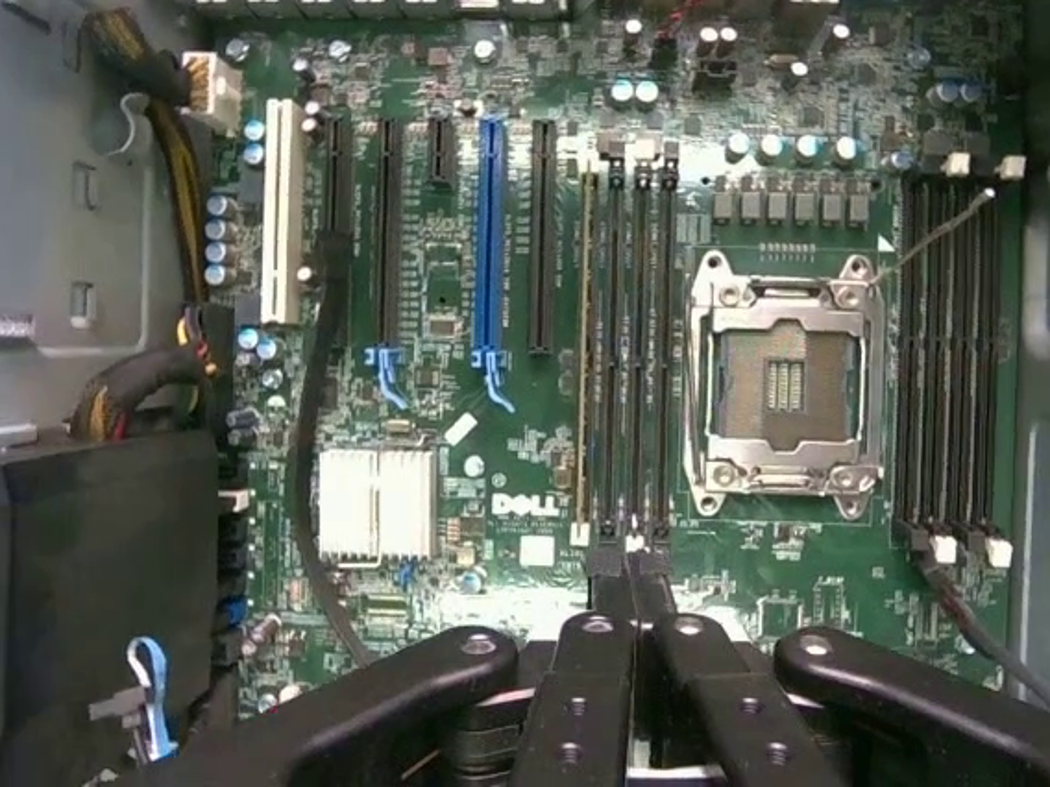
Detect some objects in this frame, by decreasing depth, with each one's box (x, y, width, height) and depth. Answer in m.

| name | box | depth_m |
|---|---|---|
| black RAM slot | [372, 120, 33, 224] | 0.288 |
| black expansion slot | [597, 144, 30, 392] | 0.285 |
| silver CPU socket | [684, 249, 201, 270] | 0.285 |
| black RAM slot | [324, 118, 31, 115] | 0.283 |
| black expansion slot | [625, 161, 28, 356] | 0.283 |
| black RAM slot | [529, 120, 29, 235] | 0.283 |
| black RAM slot | [948, 187, 30, 352] | 0.283 |
| black RAM slot | [895, 183, 27, 344] | 0.282 |
| black RAM slot | [971, 203, 31, 325] | 0.282 |
| black RAM slot | [427, 116, 30, 72] | 0.282 |
| black RAM slot | [919, 187, 26, 334] | 0.282 |
| white expansion slot | [261, 100, 44, 225] | 0.278 |
| blue expansion slot | [471, 116, 45, 298] | 0.276 |

